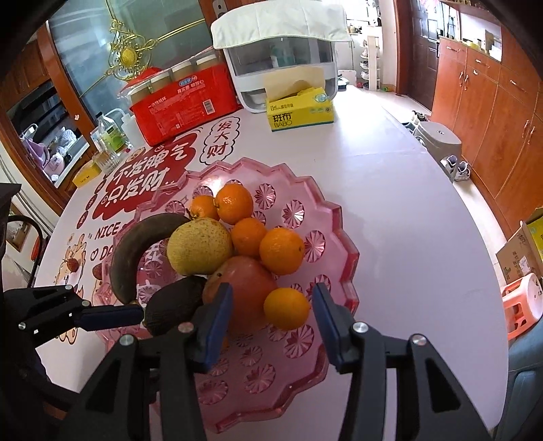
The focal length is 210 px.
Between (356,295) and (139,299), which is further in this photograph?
(139,299)

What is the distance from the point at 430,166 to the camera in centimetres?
26.4

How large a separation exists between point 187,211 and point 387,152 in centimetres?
33.2

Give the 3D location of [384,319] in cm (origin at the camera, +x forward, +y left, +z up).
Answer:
(17.1, -11.1, -8.5)

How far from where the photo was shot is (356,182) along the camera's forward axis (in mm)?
274

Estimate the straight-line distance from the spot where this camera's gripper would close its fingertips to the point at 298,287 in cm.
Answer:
5.7

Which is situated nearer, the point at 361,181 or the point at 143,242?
the point at 143,242

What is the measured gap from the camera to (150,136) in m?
0.473

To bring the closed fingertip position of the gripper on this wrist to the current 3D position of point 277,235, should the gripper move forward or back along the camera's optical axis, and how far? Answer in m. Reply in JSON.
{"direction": "forward", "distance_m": 0.045}

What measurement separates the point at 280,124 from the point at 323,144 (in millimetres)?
105

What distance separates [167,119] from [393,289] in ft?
2.022

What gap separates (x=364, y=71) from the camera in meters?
2.078

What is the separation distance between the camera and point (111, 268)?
0.180 m

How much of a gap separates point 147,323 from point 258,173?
0.200 metres

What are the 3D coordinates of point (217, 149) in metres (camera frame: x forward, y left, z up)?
(0.400, 0.115, 0.177)

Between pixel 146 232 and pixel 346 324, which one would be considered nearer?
pixel 346 324

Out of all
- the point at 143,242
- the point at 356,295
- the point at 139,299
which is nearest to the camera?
the point at 356,295

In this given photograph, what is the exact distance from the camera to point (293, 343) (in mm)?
143

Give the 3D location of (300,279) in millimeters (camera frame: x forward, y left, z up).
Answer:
(182, -26, -41)

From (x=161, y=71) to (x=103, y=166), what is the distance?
37.6cm

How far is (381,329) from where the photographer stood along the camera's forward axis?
166mm

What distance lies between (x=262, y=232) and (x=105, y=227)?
389 mm

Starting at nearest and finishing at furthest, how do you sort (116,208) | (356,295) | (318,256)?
(356,295) → (318,256) → (116,208)

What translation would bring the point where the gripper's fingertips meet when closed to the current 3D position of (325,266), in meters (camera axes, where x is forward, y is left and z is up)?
(0.034, -0.043, 0.010)

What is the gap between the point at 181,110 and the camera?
44.7 cm

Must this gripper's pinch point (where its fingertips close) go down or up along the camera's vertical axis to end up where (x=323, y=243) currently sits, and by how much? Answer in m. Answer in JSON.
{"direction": "up", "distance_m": 0.028}

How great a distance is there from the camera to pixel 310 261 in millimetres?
181
